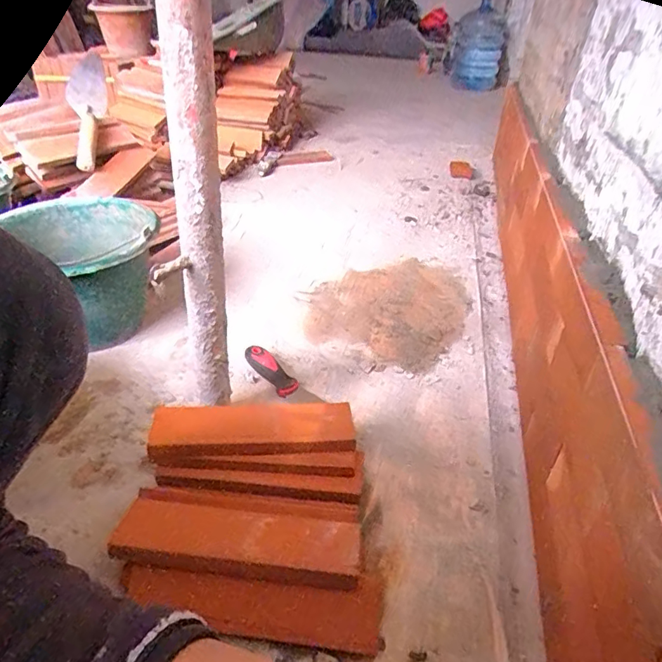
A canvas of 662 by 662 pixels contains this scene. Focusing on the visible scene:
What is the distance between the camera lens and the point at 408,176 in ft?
5.16

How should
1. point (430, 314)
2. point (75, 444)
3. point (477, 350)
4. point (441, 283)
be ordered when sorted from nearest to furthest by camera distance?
point (75, 444) < point (477, 350) < point (430, 314) < point (441, 283)

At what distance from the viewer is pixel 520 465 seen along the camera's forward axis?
0.63m

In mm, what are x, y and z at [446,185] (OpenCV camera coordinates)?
(359, -451, 1525)

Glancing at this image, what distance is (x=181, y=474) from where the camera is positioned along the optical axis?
54.8cm

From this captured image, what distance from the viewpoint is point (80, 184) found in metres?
1.09

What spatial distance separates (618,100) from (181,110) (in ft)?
1.73

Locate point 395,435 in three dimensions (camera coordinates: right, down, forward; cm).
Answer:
(8.8, 14.2, 66.3)

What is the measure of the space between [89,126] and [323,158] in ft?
2.73

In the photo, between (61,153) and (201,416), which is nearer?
(201,416)

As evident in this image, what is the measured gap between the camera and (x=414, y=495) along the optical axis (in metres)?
0.58

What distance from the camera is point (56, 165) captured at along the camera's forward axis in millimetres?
1084

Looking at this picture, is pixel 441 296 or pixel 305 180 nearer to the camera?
pixel 441 296

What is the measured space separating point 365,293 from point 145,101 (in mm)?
1211

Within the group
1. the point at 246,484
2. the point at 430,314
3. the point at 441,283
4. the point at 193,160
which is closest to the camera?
the point at 193,160

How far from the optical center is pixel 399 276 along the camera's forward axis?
3.388ft

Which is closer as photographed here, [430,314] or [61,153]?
[430,314]

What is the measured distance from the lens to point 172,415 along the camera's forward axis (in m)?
0.58

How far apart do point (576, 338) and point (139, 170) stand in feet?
3.28

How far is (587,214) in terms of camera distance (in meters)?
0.66

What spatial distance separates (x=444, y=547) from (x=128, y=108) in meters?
1.73

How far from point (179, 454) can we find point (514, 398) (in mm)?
482

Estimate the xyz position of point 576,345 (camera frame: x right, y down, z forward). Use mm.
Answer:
(271, 16, 543)
